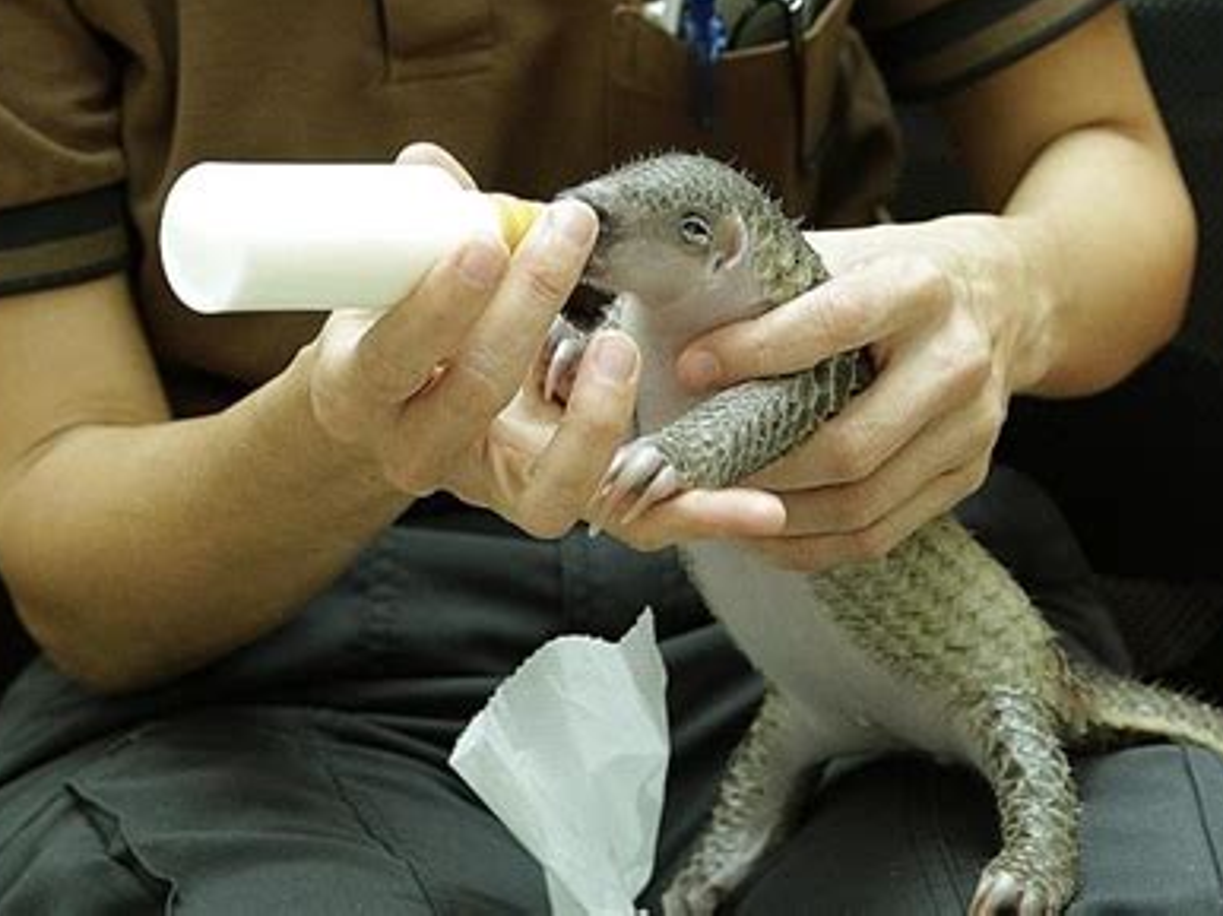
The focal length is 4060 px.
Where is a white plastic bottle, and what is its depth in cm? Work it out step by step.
Position in the image: (318, 232)
Edge pixels: (160, 242), (537, 213)
Span in the image = sqrt((537 - 160)^2 + (242 - 213)^2) = 378 px
Real span: about 11.8 cm
Distance = focal length * real span / span in the image = 4060 * 11.8 / 378 = 126.7 cm
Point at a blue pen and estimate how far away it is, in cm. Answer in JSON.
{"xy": [701, 45], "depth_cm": 159.4}
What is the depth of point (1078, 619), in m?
1.686
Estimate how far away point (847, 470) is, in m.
1.407
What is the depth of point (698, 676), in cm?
164.0
